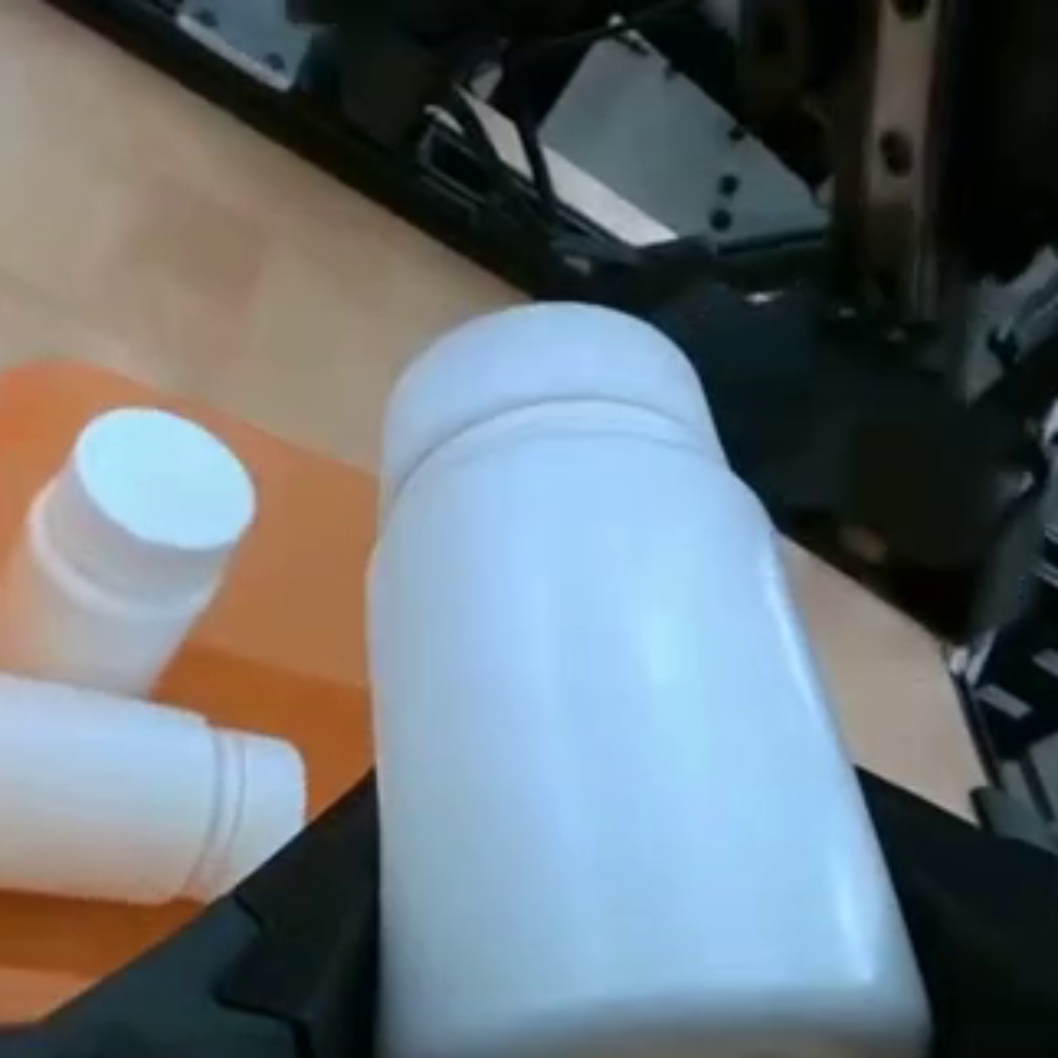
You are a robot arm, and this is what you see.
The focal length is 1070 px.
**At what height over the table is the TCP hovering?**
0.147 m.

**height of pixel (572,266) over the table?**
0.020 m.

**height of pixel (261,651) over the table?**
0.000 m.

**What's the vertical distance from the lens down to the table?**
0.220 m.

